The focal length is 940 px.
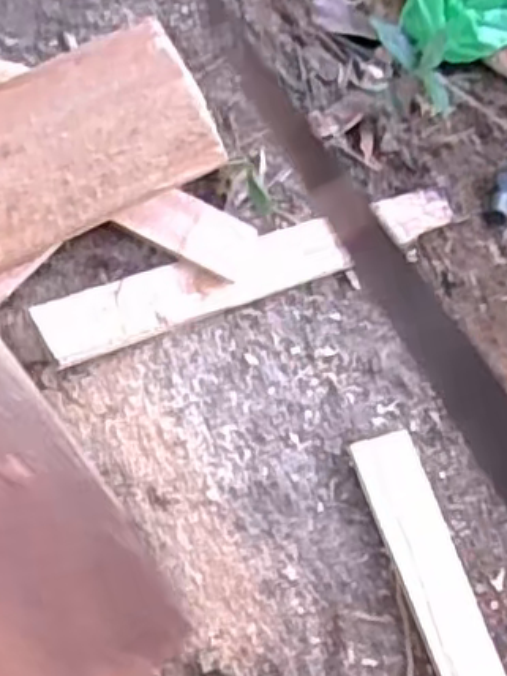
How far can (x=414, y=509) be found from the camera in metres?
0.556

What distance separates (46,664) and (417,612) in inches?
10.40

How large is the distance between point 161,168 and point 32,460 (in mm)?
222

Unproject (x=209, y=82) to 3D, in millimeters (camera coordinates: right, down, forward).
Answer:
(-31, -179, 662)

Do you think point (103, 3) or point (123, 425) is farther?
point (103, 3)

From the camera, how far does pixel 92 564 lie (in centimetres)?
36.7

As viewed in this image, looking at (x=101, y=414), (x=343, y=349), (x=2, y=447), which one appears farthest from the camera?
(x=343, y=349)

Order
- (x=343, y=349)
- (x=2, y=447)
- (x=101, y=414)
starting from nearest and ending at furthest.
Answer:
(x=2, y=447) → (x=101, y=414) → (x=343, y=349)

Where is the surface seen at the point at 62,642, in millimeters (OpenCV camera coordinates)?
(-72, 114, 355)

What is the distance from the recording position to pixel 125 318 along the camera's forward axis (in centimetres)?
54.6

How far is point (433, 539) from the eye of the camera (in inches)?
21.86

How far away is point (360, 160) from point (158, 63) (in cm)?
20.4

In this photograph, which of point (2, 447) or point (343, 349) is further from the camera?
point (343, 349)

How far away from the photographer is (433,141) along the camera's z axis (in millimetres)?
762

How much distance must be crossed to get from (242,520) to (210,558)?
2.8cm

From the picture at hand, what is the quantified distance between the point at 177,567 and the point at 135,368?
11.7cm

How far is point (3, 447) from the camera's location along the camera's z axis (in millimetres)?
369

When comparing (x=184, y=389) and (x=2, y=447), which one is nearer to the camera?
(x=2, y=447)

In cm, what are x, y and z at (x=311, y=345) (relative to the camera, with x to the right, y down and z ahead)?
(3.7, 0.5, 59.6)

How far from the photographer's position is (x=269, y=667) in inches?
20.47

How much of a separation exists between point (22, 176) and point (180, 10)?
203 mm

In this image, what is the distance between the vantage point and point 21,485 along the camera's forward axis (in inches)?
14.43

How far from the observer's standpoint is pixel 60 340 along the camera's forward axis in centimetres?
53.0
